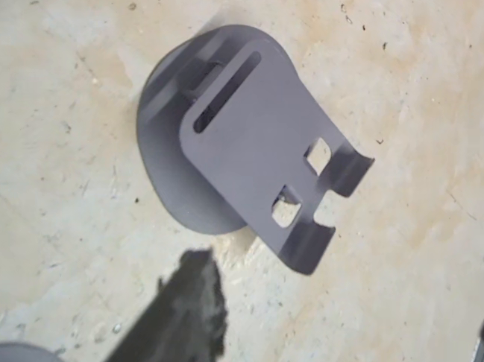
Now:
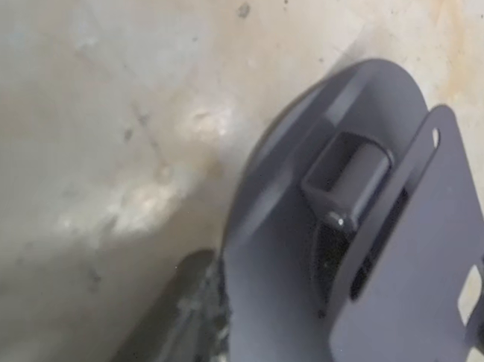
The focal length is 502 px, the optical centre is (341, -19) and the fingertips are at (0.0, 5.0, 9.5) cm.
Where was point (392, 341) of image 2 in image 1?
[244, 167]
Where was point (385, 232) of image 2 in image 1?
[222, 103]
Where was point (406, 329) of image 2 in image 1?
[254, 162]
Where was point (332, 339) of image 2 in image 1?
[184, 149]
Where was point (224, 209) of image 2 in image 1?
[135, 102]
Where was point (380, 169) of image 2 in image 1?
[220, 74]
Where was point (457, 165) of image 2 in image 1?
[280, 68]
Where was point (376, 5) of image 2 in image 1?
out of view
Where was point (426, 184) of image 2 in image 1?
[252, 78]
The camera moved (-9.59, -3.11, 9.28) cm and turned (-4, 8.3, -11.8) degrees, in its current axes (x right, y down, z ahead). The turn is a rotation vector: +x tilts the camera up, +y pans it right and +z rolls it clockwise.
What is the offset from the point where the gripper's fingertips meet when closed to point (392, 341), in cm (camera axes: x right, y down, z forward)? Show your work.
Match in image 1: (244, 167)
Lens distortion: small
With the camera's turn undone = (244, 167) rotated by (4, -8.3, 11.8) degrees = (135, 104)
Parallax in x = 135 - 392 = -257 px
Pixels from centre = 135 - 341 = -206 px
Depth = (focal length · move right - pixels from centre · move ahead) / parallax = (502 · (-9.59) - (-206) · 9.28) / (-257) = (-4814.18 - (-1911.68)) / (-257) = -2902.5 / (-257) = 11.3 cm
Right of the camera ≈ 1.1 cm
Down from the camera ≈ 7.6 cm
Offset = (right, down, depth) - fingertips = (1.1, 7.6, 11.3) - (0.0, 5.0, 9.5) = (1.1, 2.6, 1.8) cm
Would closing now pinch that exact spot? no
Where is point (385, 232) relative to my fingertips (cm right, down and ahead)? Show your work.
Match in image 1: (222, 103)
Lens distortion: small
With the camera's turn undone = (222, 103) rotated by (4, -8.3, 11.8) degrees = (124, 36)
Parallax in x = 124 - 385 = -261 px
Pixels from centre = 124 - 341 = -217 px
Depth = (focal length · move right - pixels from centre · move ahead) / parallax = (502 · (-9.59) - (-217) · 9.28) / (-261) = (-4814.18 - (-2013.76)) / (-261) = -2800.42 / (-261) = 10.7 cm
Right of the camera ≈ 0.9 cm
Down from the camera ≈ 5.0 cm
Offset = (right, down, depth) - fingertips = (0.9, 5.0, 10.7) - (0.0, 5.0, 9.5) = (0.9, 0.0, 1.2) cm
Would closing now pinch that exact spot? maybe
